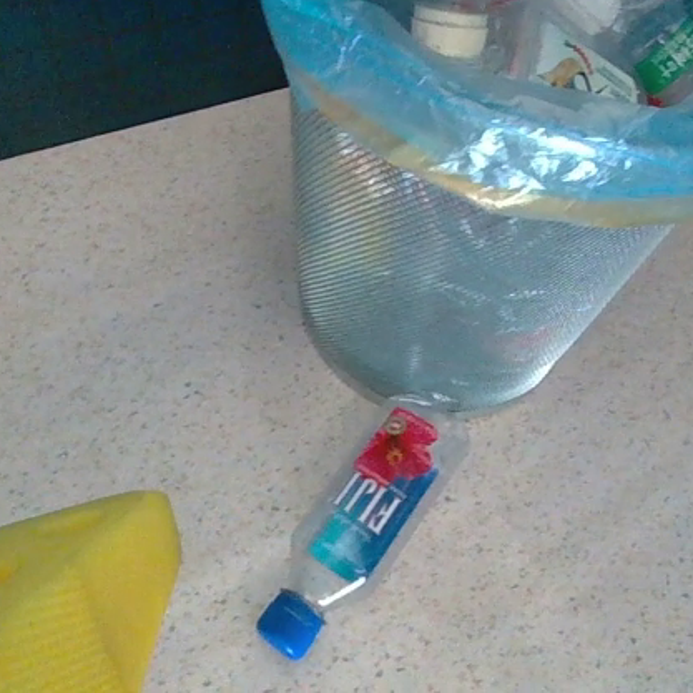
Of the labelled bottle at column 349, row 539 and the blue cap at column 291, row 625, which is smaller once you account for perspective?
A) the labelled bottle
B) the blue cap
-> B) the blue cap
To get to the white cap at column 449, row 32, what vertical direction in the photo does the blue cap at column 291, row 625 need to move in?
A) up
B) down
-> A) up
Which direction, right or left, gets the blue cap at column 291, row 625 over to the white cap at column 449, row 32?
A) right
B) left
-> A) right
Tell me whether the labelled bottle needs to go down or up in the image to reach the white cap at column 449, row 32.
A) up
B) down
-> A) up
